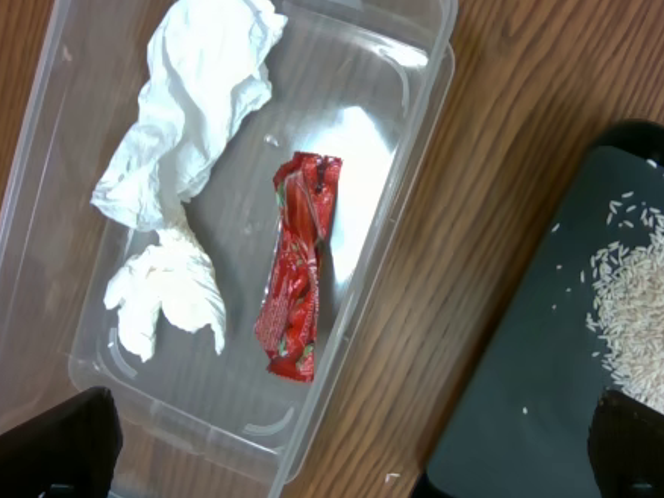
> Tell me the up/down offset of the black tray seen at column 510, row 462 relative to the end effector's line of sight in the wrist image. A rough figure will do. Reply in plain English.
For the arm to point straight at the black tray seen at column 510, row 462, its up/down shift in the gripper's own frame is 20 centimeters down.
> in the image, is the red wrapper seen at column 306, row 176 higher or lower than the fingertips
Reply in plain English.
In the image, the red wrapper seen at column 306, row 176 appears higher than the fingertips.
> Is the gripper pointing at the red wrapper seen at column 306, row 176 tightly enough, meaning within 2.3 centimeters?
No
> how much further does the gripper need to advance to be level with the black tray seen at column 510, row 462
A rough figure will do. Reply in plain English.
To be level with the black tray seen at column 510, row 462, the gripper must still advance 16 centimeters.
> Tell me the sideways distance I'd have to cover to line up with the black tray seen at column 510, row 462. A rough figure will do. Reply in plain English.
To be in line with the black tray seen at column 510, row 462, the fingertips should slide 10 centimeters to the right.
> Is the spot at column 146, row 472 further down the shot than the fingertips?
Yes.
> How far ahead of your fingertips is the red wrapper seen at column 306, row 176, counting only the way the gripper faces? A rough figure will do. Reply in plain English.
For the fingertips to be even with the red wrapper seen at column 306, row 176, the arm must advance 22 centimeters.
